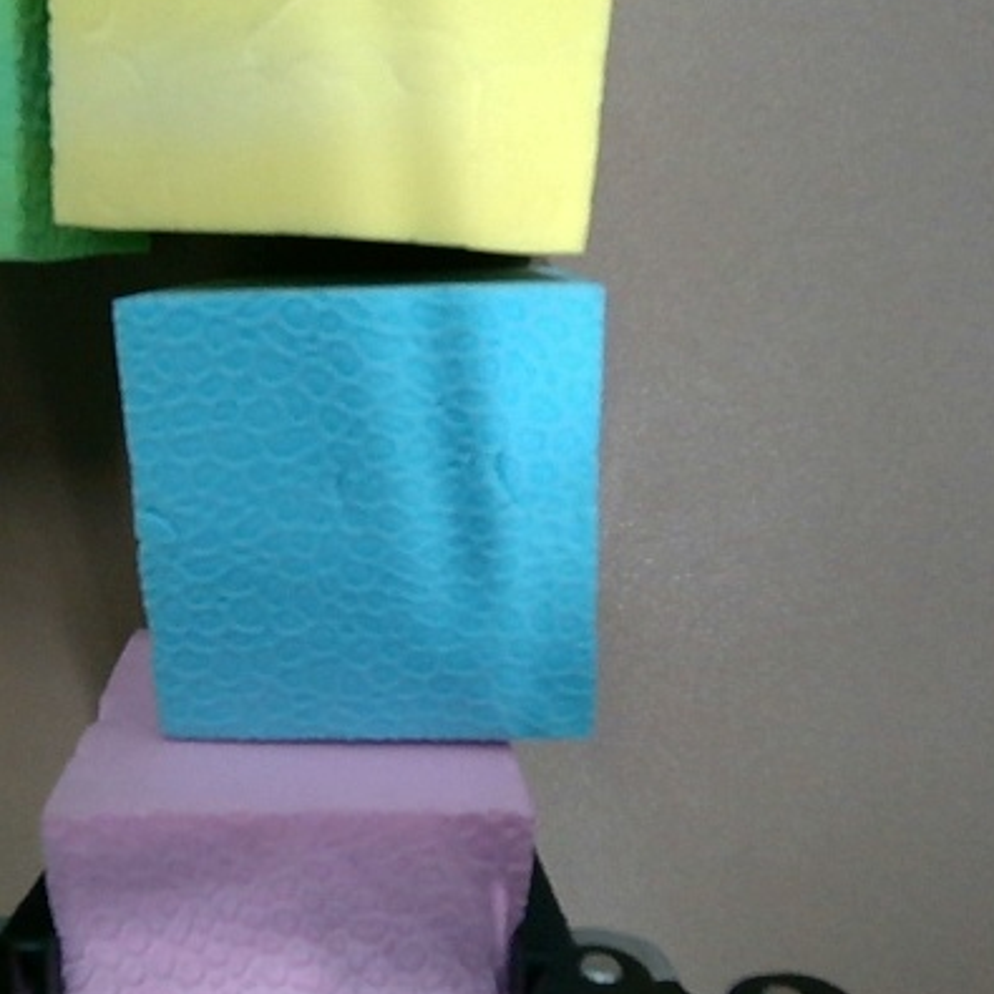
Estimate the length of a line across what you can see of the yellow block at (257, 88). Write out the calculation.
True size ≈ 6.2 cm
Edges: (54, 88), (602, 88)
Size in the image = 602 − 54 = 548 px
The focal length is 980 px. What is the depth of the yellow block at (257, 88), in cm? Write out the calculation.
Distance from the camera = focal length × true size / size in the image = 980 × 6.2 / 548 = 11.1 cm
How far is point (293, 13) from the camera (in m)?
0.11
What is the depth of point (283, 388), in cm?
12.0
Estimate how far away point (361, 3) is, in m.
0.11
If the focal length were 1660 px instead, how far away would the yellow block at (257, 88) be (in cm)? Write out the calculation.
Distance from the camera = focal length × true size / size in the image = 1660 × 6.2 / 548 = 18.8 cm
